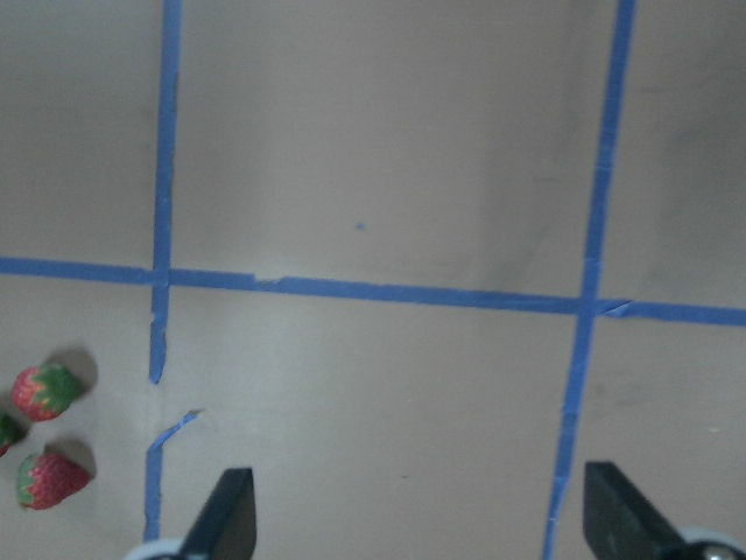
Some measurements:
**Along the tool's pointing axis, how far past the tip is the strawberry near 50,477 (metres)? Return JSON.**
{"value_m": 0.132}

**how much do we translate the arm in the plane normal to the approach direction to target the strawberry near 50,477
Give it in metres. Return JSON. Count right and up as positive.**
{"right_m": -0.194, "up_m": -0.066}

